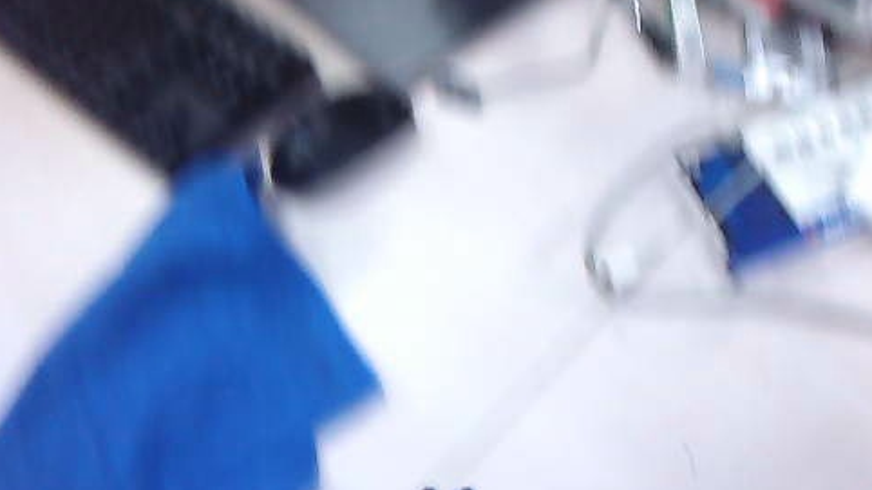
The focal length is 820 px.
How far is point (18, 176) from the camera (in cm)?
59.3
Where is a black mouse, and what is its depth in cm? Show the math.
Pixel: (337, 129)
Edges: (270, 170), (395, 92)
Size in the image = √((395 - 270)² + (170 - 92)²) = 147 px
Real size ≈ 10.4 cm
Depth = focal length × real size / size in the image = 820 × 10.4 / 147 = 58.0 cm
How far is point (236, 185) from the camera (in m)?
0.52
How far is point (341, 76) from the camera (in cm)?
64.4
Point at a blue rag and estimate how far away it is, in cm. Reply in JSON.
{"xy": [169, 418], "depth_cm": 48.7}
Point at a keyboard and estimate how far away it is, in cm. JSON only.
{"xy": [176, 69], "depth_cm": 60.4}
